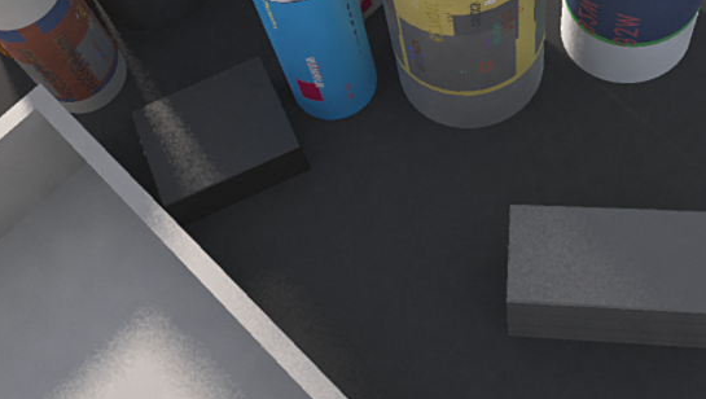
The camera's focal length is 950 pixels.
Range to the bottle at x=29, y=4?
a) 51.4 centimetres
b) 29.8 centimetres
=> a
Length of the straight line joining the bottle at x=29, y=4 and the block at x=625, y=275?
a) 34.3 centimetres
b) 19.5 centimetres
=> a
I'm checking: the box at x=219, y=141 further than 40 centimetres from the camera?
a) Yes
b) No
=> a
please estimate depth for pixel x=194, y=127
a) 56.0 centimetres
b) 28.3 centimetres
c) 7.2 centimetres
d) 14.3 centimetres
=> a
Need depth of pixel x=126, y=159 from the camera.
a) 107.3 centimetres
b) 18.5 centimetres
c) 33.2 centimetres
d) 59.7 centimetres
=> d
